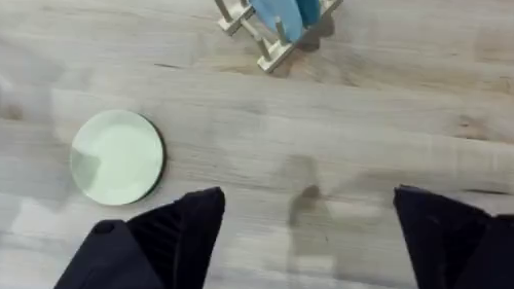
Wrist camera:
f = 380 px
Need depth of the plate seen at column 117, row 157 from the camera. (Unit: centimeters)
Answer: 45.5 cm
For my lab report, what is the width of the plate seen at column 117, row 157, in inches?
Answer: 4.8 in
